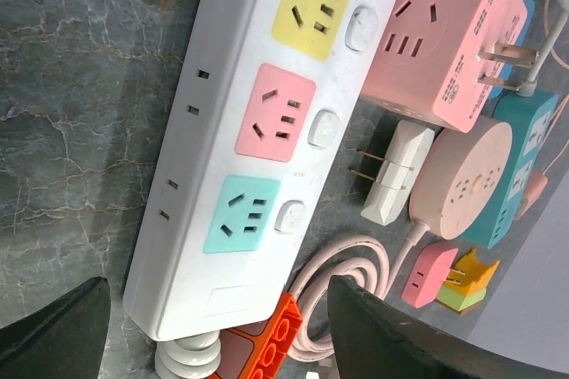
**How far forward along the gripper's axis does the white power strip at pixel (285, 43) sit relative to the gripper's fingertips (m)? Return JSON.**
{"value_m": 0.067}

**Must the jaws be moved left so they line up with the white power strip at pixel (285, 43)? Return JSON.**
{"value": false}

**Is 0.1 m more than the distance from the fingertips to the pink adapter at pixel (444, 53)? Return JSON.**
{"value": false}

